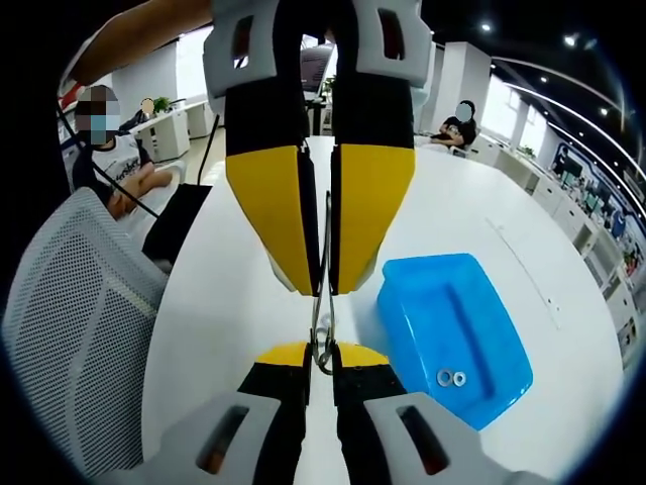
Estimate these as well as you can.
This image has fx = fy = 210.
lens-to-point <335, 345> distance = 0.104 m.
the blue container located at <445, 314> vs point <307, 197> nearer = Point <307, 197>.
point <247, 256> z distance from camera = 0.249 m.
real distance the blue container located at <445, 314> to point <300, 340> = 0.160 m.
